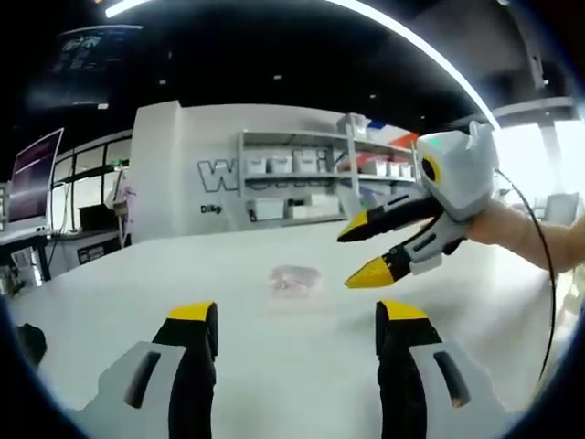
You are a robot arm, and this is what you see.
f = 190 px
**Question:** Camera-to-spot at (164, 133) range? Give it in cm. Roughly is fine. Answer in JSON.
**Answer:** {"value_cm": 249}

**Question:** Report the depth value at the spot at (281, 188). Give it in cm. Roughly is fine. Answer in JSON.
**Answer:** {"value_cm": 309}

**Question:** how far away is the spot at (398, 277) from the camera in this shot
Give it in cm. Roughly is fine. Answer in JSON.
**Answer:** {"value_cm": 17}

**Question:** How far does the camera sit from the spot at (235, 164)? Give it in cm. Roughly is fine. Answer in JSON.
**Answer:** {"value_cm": 303}

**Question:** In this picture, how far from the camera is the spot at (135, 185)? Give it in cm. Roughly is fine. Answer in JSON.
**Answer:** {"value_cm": 228}

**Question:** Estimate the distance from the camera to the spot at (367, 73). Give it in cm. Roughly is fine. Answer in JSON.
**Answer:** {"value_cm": 254}

